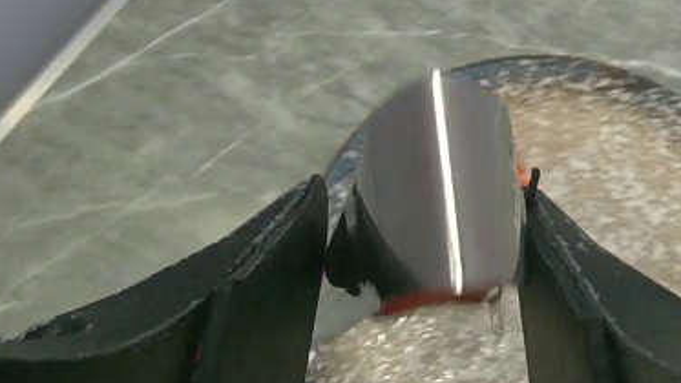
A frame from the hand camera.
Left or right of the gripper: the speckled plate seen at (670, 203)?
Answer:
right
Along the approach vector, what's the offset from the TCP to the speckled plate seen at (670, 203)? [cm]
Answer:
about 13.3 cm
